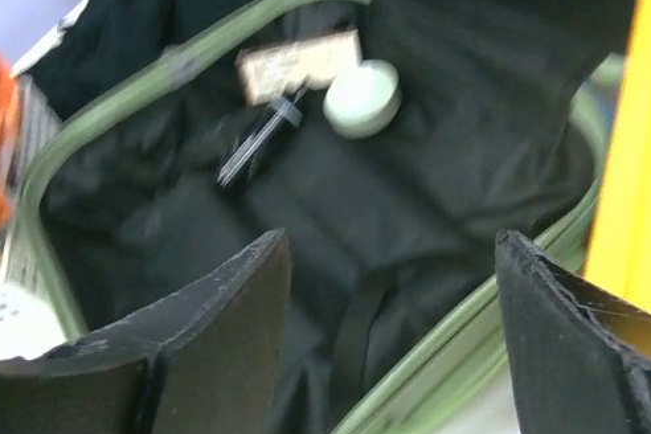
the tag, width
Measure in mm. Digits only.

46

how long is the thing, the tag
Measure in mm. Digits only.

130

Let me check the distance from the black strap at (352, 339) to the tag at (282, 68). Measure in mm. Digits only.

317

